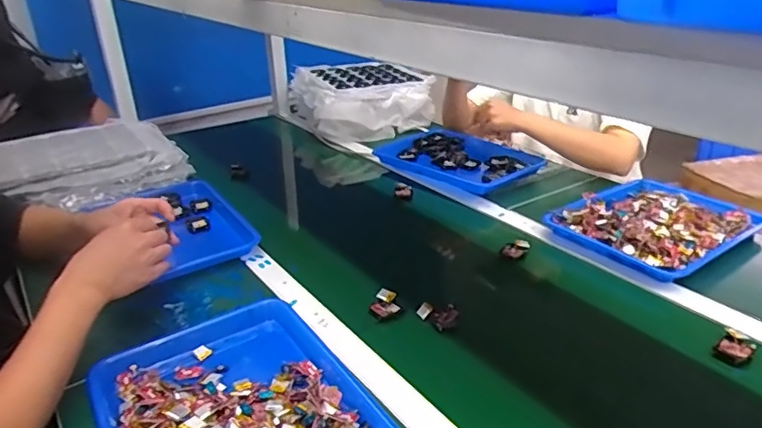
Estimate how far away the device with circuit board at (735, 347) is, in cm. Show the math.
Endpoints: (718, 340), (751, 359)
True size ≈ 4.7 cm
Size in pixels = √((751 − 718)² + (359 − 340)²) = 38 px
Focal length ≈ 550 px
Depth = focal length × true size / size in pixels = 550 × 4.7 / 38 = 68.0 cm
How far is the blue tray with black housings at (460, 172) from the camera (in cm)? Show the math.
Endpoints: (373, 152), (546, 162)
True size ≈ 39.4 cm
Size in pixels = √((546 − 373)² + (162 − 152)²) = 173 px
Depth = focal length × true size / size in pixels = 550 × 39.4 / 173 = 125.3 cm
